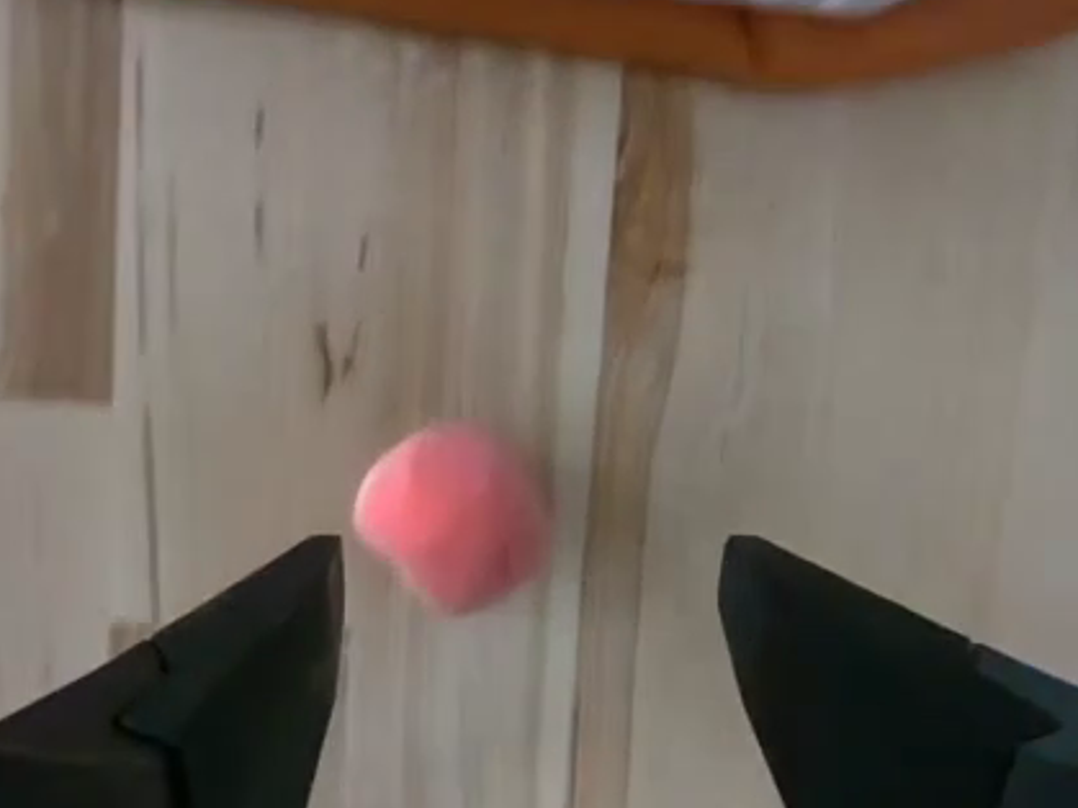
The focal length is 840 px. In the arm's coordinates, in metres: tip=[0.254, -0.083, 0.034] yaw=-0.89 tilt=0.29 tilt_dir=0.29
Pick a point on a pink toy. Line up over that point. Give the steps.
Pink toy: pixel (448, 505)
Spot straight below the gripper: (508, 527)
Gap right in the picture ≈ -0.011 m
Gap up in the picture ≈ 0.004 m
Picture right, in the arm's axes = (cos(yaw), sin(yaw)) = (cos(-0.89), sin(-0.89)) = (0.629, -0.777)
Picture up, in the arm's axes = (-sin(yaw), cos(yaw)) = (0.777, 0.629)
Move = gap right × picture right + gap up × picture up = -0.011 × (0.629, -0.777) + 0.004 × (0.777, 0.629) = (-0.004, 0.011) m
New position = tip + move = (0.254, -0.083) + (-0.004, 0.011) = (0.250, -0.072) m
Distance to move = √((-0.004)² + 0.011²) = 0.012 m
Lined up before the move (within 0.02 m)? 0.012 < 0.02, so yes
